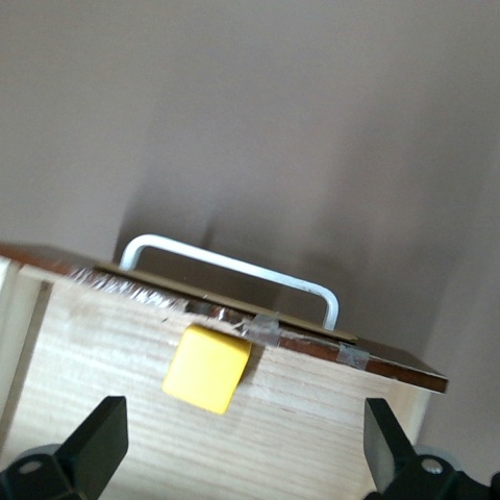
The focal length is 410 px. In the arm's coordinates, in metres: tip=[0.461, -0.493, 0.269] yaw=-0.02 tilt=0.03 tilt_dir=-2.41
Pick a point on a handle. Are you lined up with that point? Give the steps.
Handle: at (147, 240)
Going straight down, the gripper lands at: (259, 335)
Offset right in the picture ≈ -0.095 m
Offset up in the picture ≈ 0.057 m
Picture right, in the arm's axes = (cos(yaw), sin(yaw)) = (cos(-0.02), sin(-0.02)) = (1.000, -0.020)
Picture up, in the arm's axes = (-sin(yaw), cos(yaw)) = (0.020, 1.000)
Move = offset right × picture right + offset up × picture up = -0.095 × (1.000, -0.020) + 0.057 × (0.020, 1.000) = (-0.094, 0.059) m
New position = tip + move = (0.461, -0.493) + (-0.094, 0.059) = (0.367, -0.434) m
Distance to move = √((-0.094)² + 0.059²) = 0.111 m
Lined up (within 0.02 m)? 0.111 ≥ 0.02, so no
